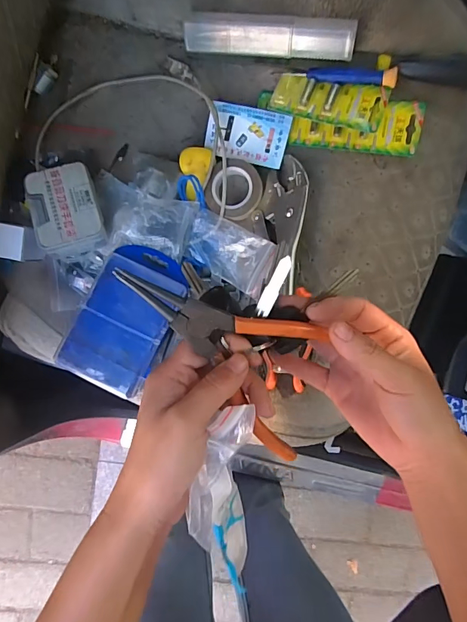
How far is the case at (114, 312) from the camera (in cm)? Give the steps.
Edges: (163, 252), (92, 382)
Actual size ≈ 15.5 cm
Size in the image = √((163 − 92)² + (382 − 252)²) = 148 px
Focal length ≈ 410 px
Depth = focal length × actual size / size in the image = 410 × 15.5 / 148 = 42.9 cm
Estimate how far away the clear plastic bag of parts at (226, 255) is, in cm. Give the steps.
Edges: (189, 233), (269, 275)
Actual size ≈ 9.8 cm
Size in the image = √((269 − 189)² + (275 − 233)²) = 90 px
Depth = focal length × actual size / size in the image = 410 × 9.8 / 90 = 44.6 cm
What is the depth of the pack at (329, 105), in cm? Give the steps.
Edges: (274, 88), (383, 112)
Actual size ≈ 11.3 cm
Size in the image = √((383 − 274)² + (112 − 88)²) = 112 px
Depth = focal length × actual size / size in the image = 410 × 11.3 / 112 = 41.4 cm
